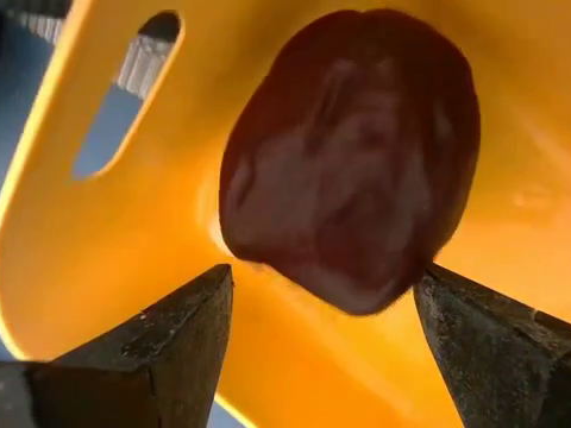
From the lens, the dark-red fruit seen at <349, 155> is about 8.6 centimetres away.
Measured in 3D, the distance from the dark-red fruit seen at <349, 155> to the surface at <231, 69> is 5.1 centimetres.
Comparing the surface at <231, 69> with the surface at <6, 52>, the object at greater depth is the surface at <6, 52>.
The distance between the lens and the surface at <474, 301> is 7.9 centimetres.
From where the picture was taken, the surface at <73, 193> is about 9.6 centimetres away.
